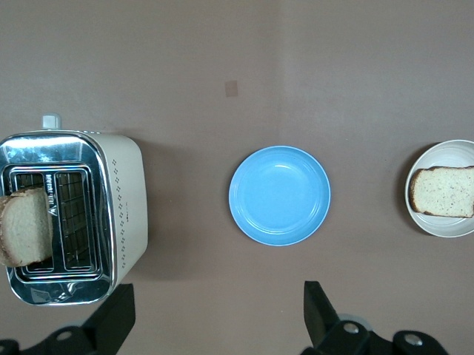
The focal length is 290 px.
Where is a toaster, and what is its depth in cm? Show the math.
Position in the image: (89, 174)
Opposite edges: (68, 130), (81, 303)
Span in pixels = sqrt((81 - 68)^2 + (303 - 130)^2) = 173 px
Physical span: about 24.7 cm
Depth = focal length * physical span / span in pixels = 290 * 24.7 / 173 = 41.4 cm
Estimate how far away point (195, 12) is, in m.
0.530
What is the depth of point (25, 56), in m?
0.531
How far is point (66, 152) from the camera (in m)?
0.378
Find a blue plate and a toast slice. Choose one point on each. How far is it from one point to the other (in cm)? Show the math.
Blue plate: at (280, 190), depth: about 57.2 cm
Toast slice: at (441, 190), depth: about 57.1 cm
Gap across the image: about 32.5 cm
Depth gap = 57.2 - 57.1 = 0.1 cm
Distance = sqrt(gap across the image^2 + depth gap^2) = sqrt(32.5^2 + 0.1^2) = 32.5 cm
